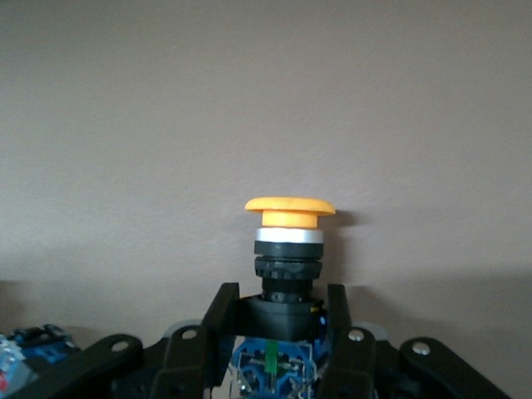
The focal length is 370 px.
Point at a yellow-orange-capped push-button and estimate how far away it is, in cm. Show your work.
Location: (282, 212)
Edge pixels: (248, 210), (332, 214)
Span in pixels = √((332 - 248)² + (214 - 210)²) = 84 px
Actual span ≈ 3.5 cm
Distance from the camera = focal length × actual span / span in pixels = 370 × 3.5 / 84 = 15.4 cm
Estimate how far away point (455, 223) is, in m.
0.165
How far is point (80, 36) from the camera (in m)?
0.250
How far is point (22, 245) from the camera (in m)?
0.229
